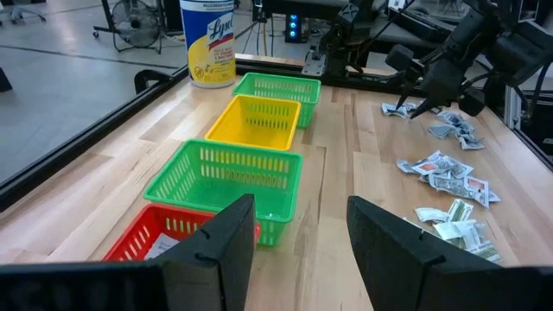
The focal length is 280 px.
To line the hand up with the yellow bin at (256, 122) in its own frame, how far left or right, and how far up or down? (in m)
The gripper should go 0.052m left and 0.055m down.
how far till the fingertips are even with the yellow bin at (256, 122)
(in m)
Close to 0.394m.
